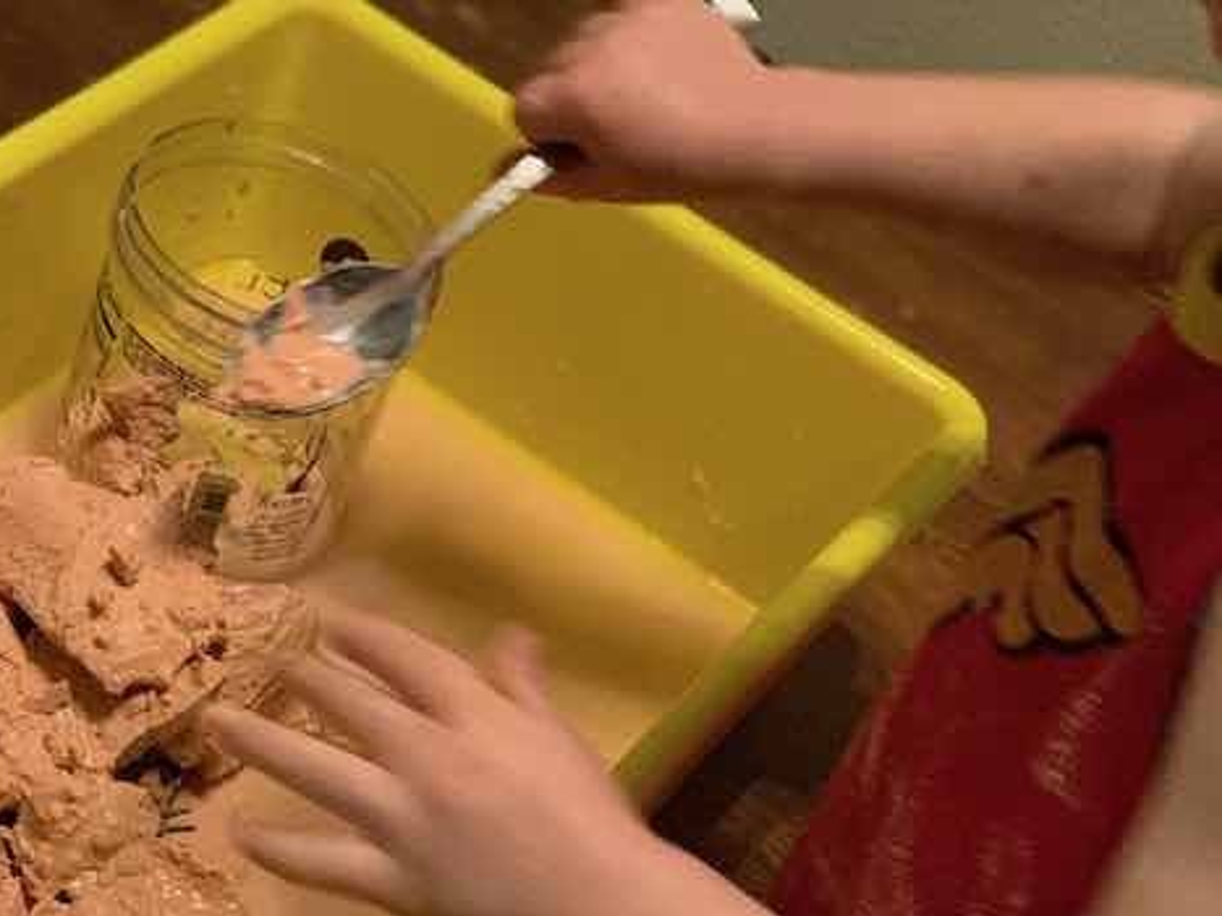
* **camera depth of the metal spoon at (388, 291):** 1115 millimeters.
